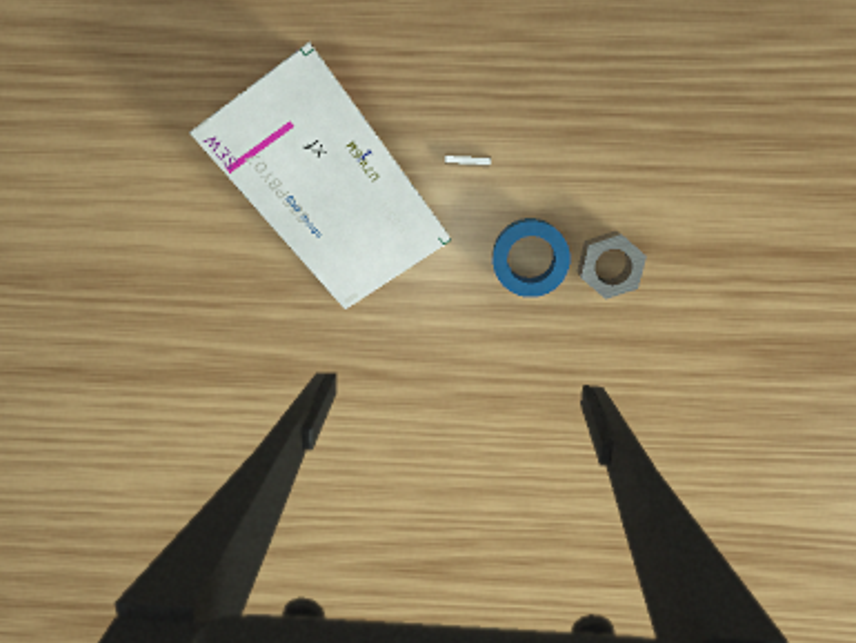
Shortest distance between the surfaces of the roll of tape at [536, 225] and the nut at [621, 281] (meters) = 0.009
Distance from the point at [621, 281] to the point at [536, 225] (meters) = 0.068
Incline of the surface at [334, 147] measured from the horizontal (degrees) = 18
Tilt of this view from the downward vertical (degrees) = 17
